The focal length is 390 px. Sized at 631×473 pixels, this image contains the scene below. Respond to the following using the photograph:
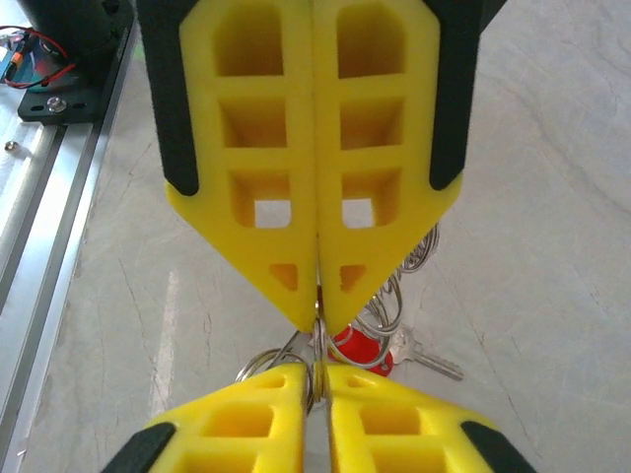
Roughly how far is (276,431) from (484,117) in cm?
32.3

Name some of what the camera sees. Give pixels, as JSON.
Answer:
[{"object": "thin silvery keyring", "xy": [317, 341]}]

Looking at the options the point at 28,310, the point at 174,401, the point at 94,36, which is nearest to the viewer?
the point at 174,401

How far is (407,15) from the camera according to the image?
0.06m

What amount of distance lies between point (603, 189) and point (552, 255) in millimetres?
76

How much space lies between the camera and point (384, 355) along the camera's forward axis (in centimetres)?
20.0

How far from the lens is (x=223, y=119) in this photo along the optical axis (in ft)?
0.21

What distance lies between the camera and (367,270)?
0.242ft

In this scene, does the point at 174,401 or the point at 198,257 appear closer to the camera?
the point at 174,401

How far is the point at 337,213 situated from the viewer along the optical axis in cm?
7.0

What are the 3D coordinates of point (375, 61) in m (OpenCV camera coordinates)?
(0.012, -0.032, 0.071)

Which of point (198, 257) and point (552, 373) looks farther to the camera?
point (198, 257)

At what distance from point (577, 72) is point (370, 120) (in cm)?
37.8

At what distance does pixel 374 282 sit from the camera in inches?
2.96

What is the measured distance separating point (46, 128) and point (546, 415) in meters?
0.41

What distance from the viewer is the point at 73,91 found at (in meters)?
0.33

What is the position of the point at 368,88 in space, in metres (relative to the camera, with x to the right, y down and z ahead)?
(0.009, -0.025, 0.064)

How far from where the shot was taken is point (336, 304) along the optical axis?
7.6 centimetres
